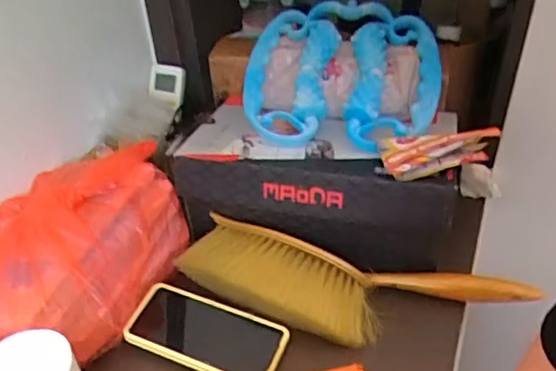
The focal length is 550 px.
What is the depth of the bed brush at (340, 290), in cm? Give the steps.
Edge pixels: (214, 222), (544, 295)
Real size across the view ≈ 37.5 cm
Size in the image = √((544 − 214)² + (295 − 222)²) = 338 px
Distance = focal length × real size / size in the image = 550 × 37.5 / 338 = 61.0 cm
